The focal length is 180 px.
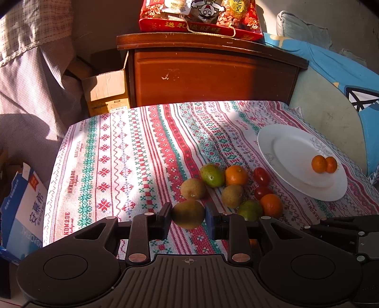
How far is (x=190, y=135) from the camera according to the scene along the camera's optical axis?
304 mm

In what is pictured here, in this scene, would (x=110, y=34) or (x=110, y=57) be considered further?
(x=110, y=57)

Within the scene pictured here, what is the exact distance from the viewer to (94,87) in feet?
1.321

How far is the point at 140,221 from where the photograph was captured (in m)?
0.092

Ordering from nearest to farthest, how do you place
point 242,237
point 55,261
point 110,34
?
point 55,261
point 242,237
point 110,34

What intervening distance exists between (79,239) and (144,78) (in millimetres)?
337

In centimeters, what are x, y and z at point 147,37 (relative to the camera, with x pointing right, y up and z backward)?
(-7.7, 23.0, -25.6)

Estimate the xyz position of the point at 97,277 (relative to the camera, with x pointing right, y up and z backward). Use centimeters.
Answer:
(-3.3, -4.0, -4.6)

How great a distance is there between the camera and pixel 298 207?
0.207 metres

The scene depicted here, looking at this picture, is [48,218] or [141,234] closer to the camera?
[141,234]

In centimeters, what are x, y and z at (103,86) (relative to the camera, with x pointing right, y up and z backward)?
(-23.6, 21.2, -41.0)

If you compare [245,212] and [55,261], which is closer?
[55,261]

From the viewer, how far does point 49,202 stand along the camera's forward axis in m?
0.181

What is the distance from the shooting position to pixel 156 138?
295 millimetres

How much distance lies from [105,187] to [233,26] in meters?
0.578

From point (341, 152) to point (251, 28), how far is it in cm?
46.8

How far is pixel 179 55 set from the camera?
309 millimetres

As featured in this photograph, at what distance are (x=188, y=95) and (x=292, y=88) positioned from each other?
1.088 feet

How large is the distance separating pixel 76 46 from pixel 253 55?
663 mm

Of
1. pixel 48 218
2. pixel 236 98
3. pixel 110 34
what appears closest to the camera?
pixel 48 218

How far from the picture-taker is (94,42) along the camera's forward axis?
513mm

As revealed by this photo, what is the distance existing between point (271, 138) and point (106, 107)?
1.485ft

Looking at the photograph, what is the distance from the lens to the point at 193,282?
0.049 m
